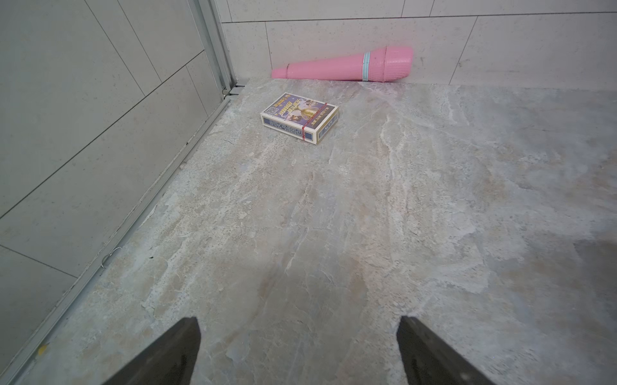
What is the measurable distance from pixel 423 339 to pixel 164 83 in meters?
0.399

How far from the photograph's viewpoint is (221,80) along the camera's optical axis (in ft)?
1.346

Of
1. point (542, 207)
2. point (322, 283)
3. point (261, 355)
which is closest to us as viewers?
point (261, 355)

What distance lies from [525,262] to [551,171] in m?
0.113

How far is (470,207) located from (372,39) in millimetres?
276

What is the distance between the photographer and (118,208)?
27.2 cm

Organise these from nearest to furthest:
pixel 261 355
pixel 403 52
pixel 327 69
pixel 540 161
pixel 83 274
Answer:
1. pixel 261 355
2. pixel 540 161
3. pixel 83 274
4. pixel 403 52
5. pixel 327 69

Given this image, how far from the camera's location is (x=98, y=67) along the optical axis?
9.30 inches

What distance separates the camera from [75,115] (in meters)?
0.222

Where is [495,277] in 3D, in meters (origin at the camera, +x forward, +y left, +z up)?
(0.159, -0.145, -0.052)

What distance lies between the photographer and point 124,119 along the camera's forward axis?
269 millimetres

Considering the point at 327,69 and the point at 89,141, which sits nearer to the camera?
the point at 89,141

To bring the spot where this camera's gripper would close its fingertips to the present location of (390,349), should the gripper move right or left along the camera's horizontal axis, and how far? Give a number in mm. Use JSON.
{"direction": "right", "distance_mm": 59}

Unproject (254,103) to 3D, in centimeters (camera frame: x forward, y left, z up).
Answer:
(33.6, 7.0, 14.4)

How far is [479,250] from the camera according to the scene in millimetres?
172

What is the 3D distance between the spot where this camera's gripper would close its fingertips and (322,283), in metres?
0.075

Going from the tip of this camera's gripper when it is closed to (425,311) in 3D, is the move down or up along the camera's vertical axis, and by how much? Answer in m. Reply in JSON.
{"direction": "down", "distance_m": 0.021}

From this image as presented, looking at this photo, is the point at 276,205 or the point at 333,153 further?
the point at 333,153

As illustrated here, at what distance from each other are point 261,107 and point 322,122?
11.8cm

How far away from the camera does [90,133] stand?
236mm

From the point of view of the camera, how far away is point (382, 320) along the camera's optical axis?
0.150 meters

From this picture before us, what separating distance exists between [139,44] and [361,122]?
30.0cm

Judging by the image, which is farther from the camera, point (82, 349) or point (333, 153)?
point (333, 153)

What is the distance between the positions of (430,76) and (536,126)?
155mm

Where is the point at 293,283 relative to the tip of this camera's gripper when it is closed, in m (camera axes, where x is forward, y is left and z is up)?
(0.075, 0.005, -0.010)

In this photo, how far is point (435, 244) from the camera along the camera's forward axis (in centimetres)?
17.8

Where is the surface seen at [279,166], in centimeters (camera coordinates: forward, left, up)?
(24.9, 2.3, 3.8)
